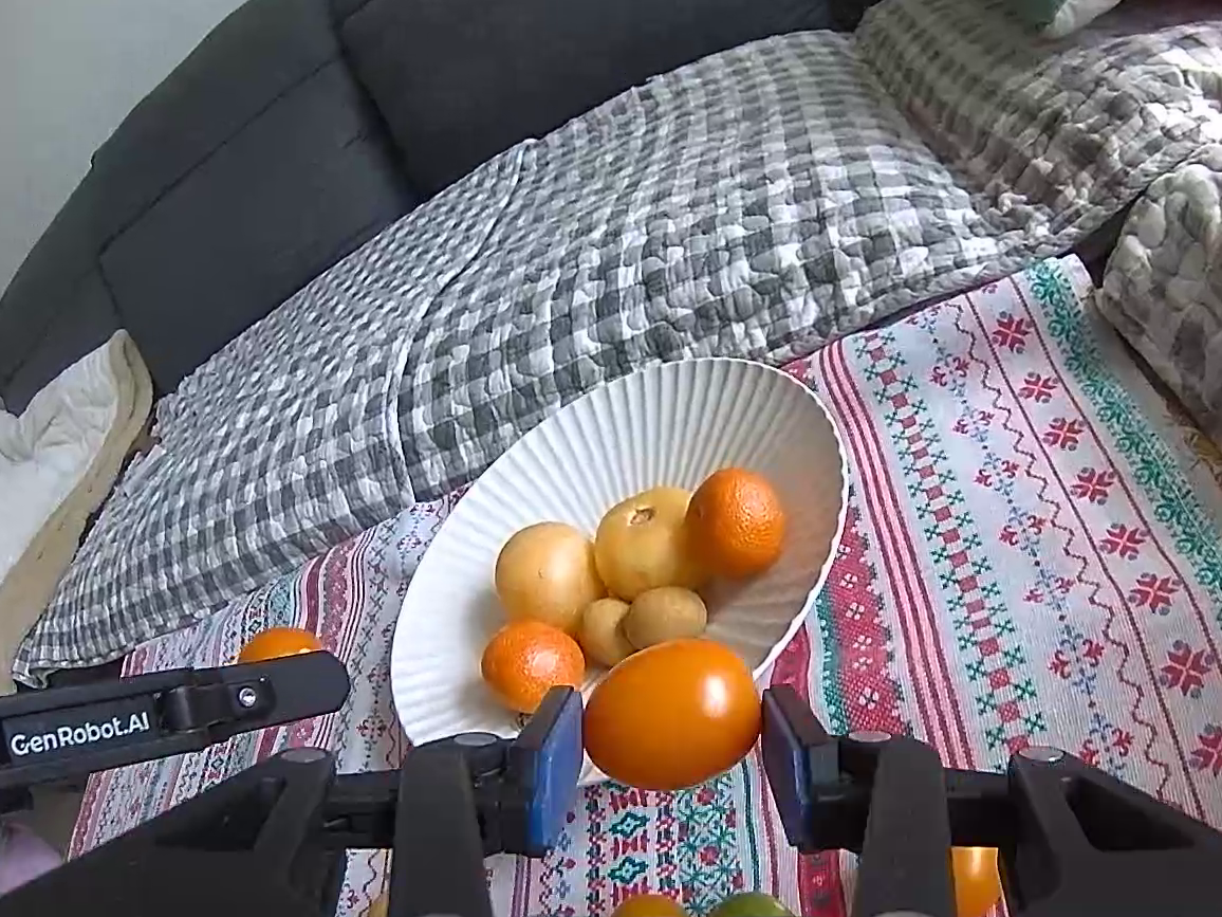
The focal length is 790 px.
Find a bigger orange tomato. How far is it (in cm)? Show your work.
Position in the image: (673, 717)
Edges: (643, 652), (698, 783)
Size in pixels = √((698 − 643)² + (783 − 652)²) = 142 px
True size ≈ 2.6 cm
Distance from the camera = focal length × true size ÷ size in pixels = 790 × 2.6 ÷ 142 = 14.5 cm
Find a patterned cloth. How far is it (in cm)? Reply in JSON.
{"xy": [1043, 573], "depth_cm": 24.4}
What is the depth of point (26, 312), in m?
1.104
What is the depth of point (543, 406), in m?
0.434
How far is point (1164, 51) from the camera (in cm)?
27.6
